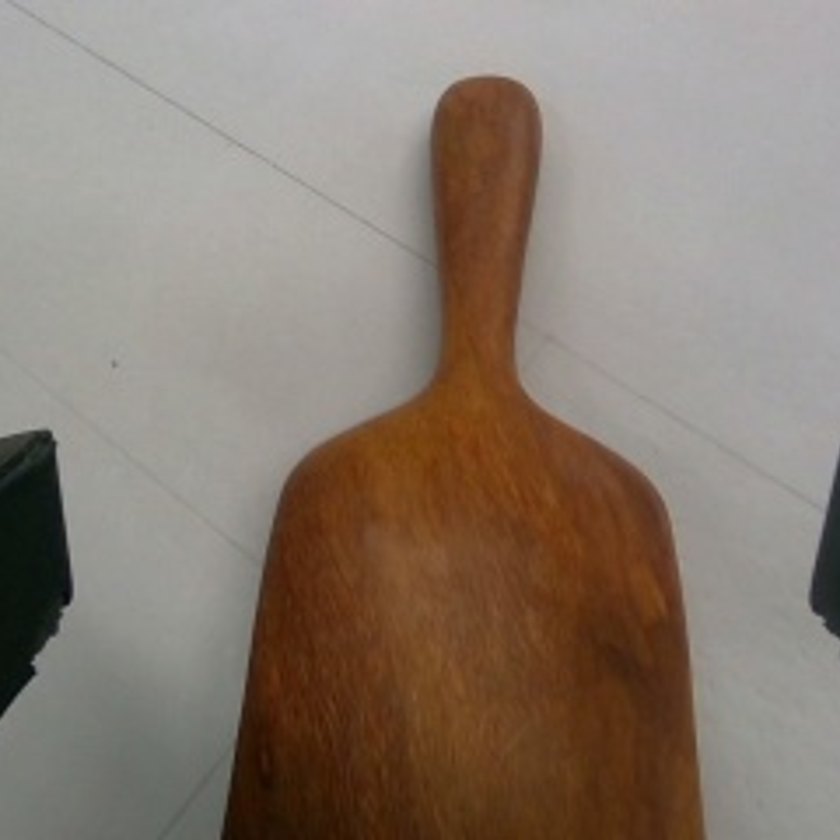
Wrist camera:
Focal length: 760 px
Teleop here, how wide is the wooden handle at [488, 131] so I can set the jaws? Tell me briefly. The true width of the wooden handle at [488, 131] is 22mm.
